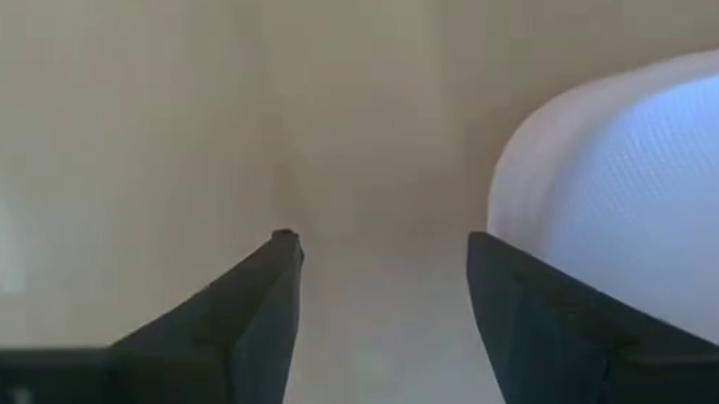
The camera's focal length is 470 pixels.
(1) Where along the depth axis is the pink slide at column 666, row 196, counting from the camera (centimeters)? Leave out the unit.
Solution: 11.8
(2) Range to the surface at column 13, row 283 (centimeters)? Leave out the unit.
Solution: 13.8
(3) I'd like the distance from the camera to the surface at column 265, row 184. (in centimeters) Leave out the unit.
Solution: 12.8
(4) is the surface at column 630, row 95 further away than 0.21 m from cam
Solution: No
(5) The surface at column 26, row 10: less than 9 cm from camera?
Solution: No
